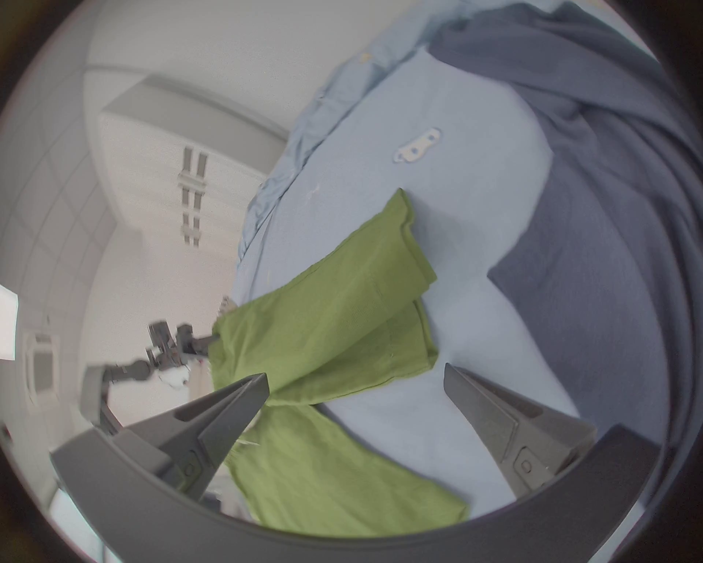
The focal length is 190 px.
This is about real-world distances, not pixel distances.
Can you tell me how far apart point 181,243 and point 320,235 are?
263.0 centimetres

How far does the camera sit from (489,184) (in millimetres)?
90

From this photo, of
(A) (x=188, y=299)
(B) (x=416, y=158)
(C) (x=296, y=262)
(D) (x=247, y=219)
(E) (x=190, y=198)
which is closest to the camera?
(B) (x=416, y=158)

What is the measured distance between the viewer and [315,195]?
31.8 cm

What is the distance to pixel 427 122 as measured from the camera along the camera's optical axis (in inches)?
5.71

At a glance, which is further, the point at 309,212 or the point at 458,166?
the point at 309,212

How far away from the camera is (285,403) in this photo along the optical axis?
0.511 ft

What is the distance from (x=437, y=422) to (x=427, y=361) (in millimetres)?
34

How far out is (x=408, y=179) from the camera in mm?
147

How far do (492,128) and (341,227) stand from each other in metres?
0.170

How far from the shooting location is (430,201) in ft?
0.405

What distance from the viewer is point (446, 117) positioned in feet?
0.418

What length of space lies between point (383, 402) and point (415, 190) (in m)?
0.154

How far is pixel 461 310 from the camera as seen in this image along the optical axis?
0.089m

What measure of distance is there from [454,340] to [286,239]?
14.07 inches

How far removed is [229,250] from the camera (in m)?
2.027

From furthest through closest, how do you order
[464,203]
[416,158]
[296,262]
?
[296,262], [416,158], [464,203]

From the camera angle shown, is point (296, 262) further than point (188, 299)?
No

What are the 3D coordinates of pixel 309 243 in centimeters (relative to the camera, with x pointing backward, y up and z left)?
(-27.0, 5.5, 6.0)

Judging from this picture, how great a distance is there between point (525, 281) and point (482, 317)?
0.086ft

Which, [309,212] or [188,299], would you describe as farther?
[188,299]

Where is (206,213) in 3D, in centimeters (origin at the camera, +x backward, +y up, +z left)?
(-142.3, 62.3, 132.0)

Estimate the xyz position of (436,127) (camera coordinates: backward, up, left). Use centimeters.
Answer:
(-13.4, 14.1, -7.8)
